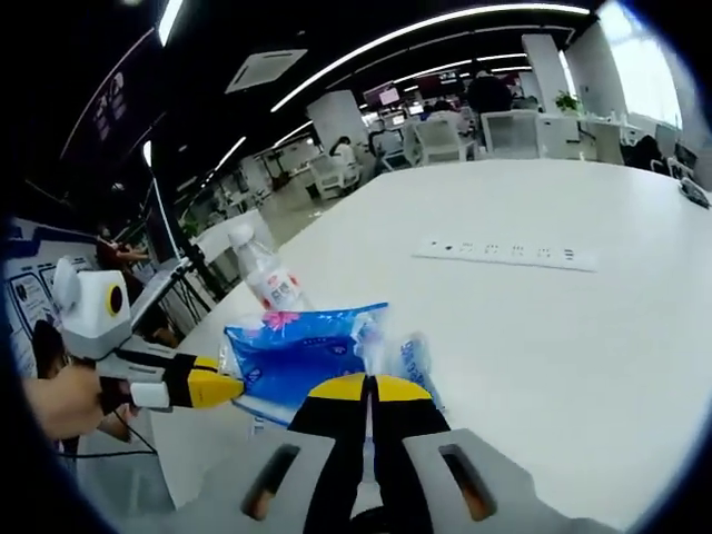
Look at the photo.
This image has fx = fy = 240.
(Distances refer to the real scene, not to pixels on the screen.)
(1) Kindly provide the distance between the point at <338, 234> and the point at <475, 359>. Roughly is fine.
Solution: 463mm
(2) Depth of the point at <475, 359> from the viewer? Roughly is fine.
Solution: 202mm
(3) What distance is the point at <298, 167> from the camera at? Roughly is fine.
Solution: 4997mm
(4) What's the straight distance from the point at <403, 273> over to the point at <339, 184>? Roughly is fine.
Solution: 3017mm
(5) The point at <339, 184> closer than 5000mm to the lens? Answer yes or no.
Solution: yes
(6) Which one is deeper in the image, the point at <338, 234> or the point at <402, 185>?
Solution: the point at <402, 185>
